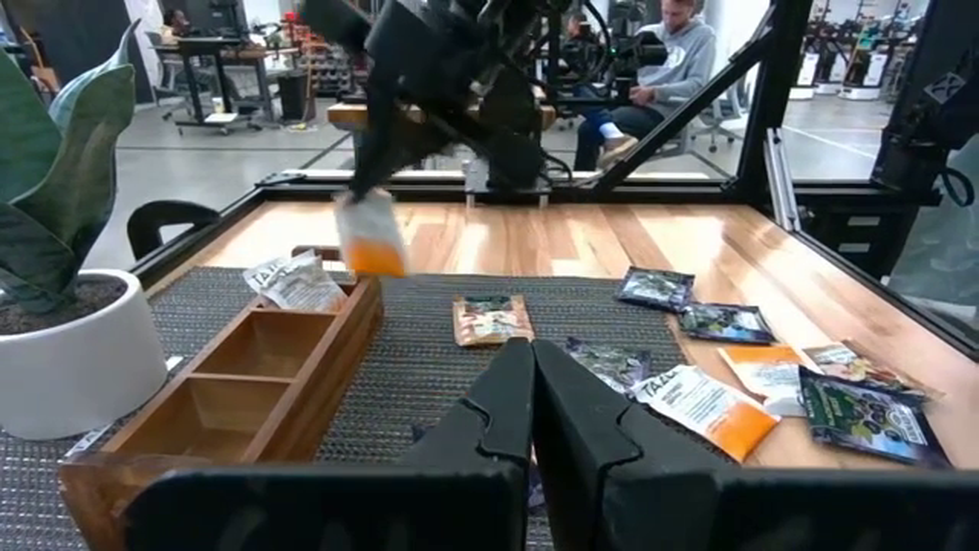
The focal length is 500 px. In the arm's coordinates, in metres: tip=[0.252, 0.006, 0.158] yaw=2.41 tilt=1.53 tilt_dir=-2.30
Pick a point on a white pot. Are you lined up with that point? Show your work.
White pot: pixel (83, 368)
Where the gripper would land if lowered straight down: below the image
Gap right in the image ≈ -0.265 m
Gap up in the image ≈ 0.163 m
Image right, in the arm's axes = (cos(yaw), sin(yaw)) = (cos(2.41), sin(2.41)) = (-0.744, 0.668)
Image up, in the arm's axes = (-sin(yaw), cos(yaw)) = (-0.668, -0.744)
Move = gap right × image right + gap up × image up = -0.265 × (-0.744, 0.668) + 0.163 × (-0.668, -0.744) = (0.088, -0.298) m
Goal = tip + move = (0.252, 0.006) + (0.088, -0.298) = (0.340, -0.292) m
Distance to move = √(0.088² + (-0.298)²) = 0.311 m
Lined up (within 0.02 m)? 0.311 ≥ 0.02, so no
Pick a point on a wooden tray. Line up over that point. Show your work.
Wooden tray: pixel (247, 406)
Where the gripper would land if lowered straight down: below the image
Gap right in the image ≈ -0.166 m
Gap up in the image ≈ 0.160 m
Image right, in the arm's axes = (cos(yaw), sin(yaw)) = (cos(2.41), sin(2.41)) = (-0.744, 0.668)
Image up, in the arm's axes = (-sin(yaw), cos(yaw)) = (-0.668, -0.744)
Move = gap right × image right + gap up × image up = -0.166 × (-0.744, 0.668) + 0.160 × (-0.668, -0.744) = (0.017, -0.230) m
Goal = tip + move = (0.252, 0.006) + (0.017, -0.230) = (0.269, -0.224) m
Distance to move = √(0.017² + (-0.230)²) = 0.231 m
Lined up already (within 0.02 m)? 0.231 ≥ 0.02, so no
